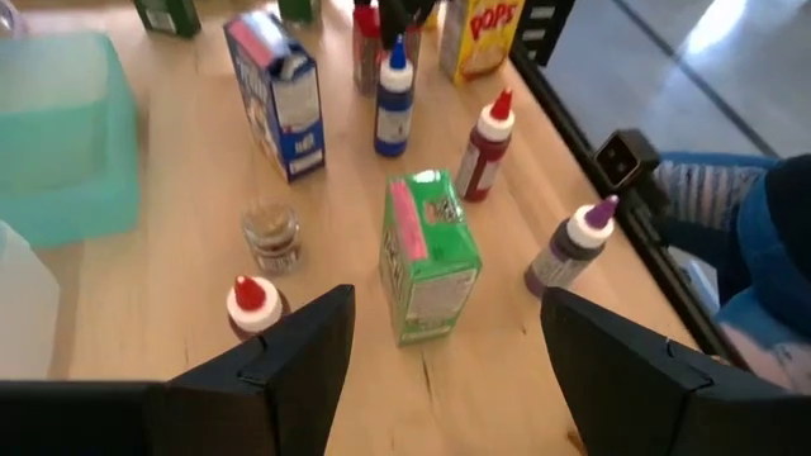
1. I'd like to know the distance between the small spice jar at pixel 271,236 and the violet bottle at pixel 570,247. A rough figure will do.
approx. 0.21 metres
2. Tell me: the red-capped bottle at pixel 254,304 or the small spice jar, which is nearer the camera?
the red-capped bottle
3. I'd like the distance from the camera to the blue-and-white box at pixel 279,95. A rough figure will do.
approx. 0.30 metres
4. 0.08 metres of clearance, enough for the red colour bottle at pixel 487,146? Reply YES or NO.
YES
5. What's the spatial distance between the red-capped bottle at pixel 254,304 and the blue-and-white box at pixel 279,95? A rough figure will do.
approx. 0.16 metres
